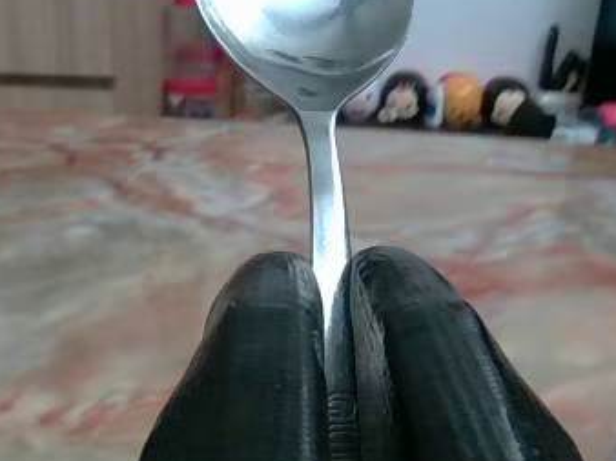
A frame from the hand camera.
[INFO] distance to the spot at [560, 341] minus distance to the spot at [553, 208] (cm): -22.0
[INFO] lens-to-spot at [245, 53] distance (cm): 12.4
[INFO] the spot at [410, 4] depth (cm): 13.1
